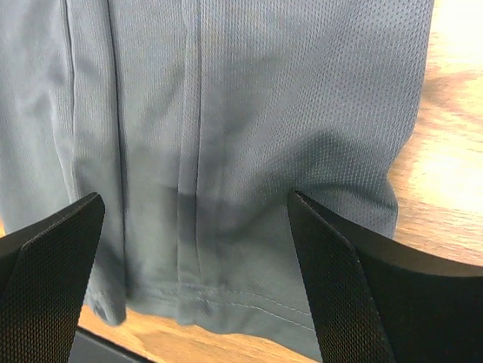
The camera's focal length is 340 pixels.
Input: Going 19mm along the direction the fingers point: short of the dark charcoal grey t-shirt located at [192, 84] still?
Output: Yes.
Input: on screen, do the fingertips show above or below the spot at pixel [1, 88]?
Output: Below.
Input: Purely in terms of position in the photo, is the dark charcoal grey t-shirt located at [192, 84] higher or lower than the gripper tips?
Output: Higher.
